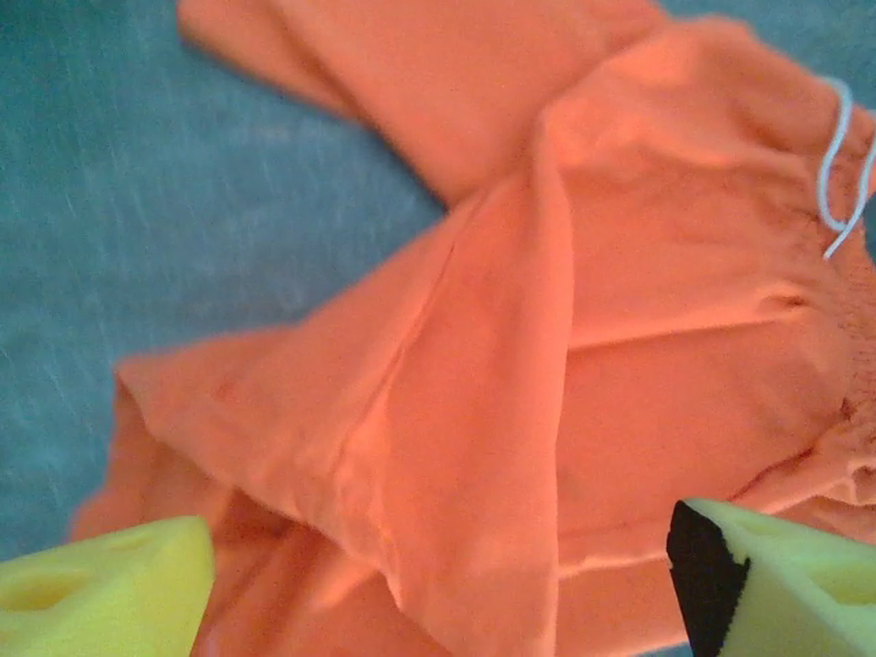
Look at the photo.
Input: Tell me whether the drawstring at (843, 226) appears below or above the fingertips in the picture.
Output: Above
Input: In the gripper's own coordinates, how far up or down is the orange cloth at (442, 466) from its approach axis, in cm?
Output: Down 8.6 centimeters
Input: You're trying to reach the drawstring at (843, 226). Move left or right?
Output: Right
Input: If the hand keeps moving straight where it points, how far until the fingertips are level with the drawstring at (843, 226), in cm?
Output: 30.5 centimeters
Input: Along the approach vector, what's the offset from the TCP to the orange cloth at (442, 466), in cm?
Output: 12.0 centimeters
